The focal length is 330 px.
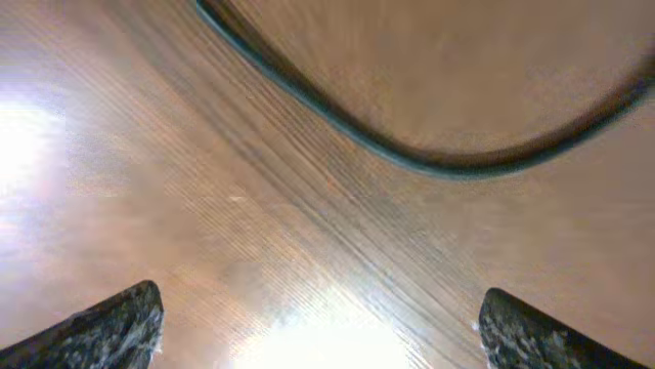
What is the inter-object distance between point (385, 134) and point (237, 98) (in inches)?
2.67

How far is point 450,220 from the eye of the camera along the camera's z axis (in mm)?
165

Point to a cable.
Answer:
[410, 159]

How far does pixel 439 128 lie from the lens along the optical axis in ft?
0.50

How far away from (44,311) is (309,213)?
0.15m

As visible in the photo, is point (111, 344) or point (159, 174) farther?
point (159, 174)

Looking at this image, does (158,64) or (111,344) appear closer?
(111,344)

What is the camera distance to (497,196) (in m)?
0.16

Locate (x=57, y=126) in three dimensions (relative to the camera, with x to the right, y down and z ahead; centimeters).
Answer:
(-12.0, -2.6, 14.6)

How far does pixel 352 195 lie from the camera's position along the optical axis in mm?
160

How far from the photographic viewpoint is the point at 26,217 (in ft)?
0.51

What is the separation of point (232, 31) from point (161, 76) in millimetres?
37

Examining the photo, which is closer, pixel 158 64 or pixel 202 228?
pixel 158 64

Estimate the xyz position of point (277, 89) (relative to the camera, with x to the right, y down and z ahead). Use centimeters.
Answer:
(-2.2, -4.2, 14.6)

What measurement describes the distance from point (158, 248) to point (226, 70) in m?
0.09

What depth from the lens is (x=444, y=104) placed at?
0.493ft

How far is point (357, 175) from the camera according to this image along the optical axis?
15.7 centimetres

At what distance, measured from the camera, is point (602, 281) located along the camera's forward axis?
17.8 centimetres
